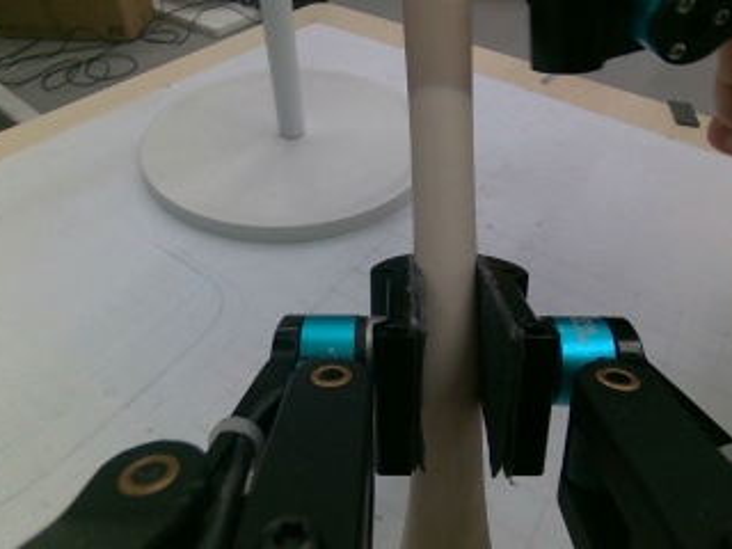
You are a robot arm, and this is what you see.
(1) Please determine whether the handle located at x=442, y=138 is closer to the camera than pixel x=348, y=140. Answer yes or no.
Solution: Yes.
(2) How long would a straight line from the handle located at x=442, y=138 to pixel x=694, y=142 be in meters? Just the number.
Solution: 0.418
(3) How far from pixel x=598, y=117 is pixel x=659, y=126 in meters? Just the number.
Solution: 0.069
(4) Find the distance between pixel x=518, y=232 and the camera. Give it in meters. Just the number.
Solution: 0.309
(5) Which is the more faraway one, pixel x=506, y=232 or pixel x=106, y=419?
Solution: pixel x=506, y=232
